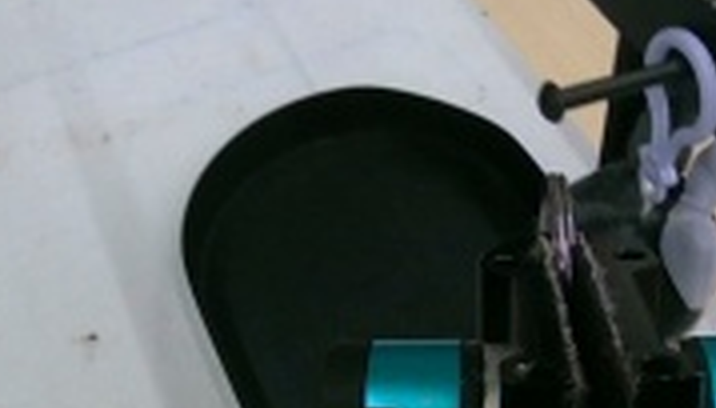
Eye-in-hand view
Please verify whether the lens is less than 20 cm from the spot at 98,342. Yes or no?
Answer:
no
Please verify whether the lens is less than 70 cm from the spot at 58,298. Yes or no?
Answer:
yes
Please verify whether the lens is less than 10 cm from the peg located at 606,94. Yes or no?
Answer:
no
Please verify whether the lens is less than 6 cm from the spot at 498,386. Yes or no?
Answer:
no
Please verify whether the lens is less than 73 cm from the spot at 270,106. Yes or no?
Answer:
yes
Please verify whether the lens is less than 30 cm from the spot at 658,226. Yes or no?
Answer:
yes
